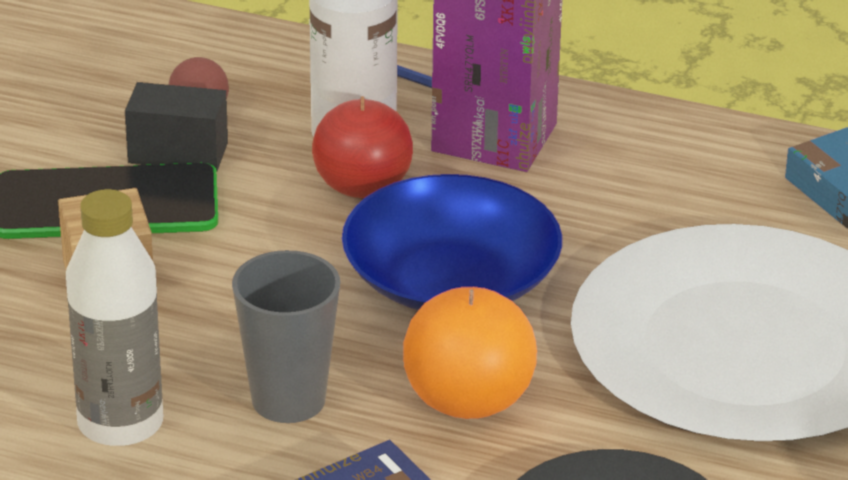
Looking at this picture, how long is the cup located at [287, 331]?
I make the cup located at [287, 331] about 0.11 m.

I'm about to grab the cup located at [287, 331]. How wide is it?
Approximately 0.06 m.

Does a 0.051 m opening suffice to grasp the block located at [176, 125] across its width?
No

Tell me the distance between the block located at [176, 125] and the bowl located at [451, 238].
Roughly 0.21 m in a straight line.

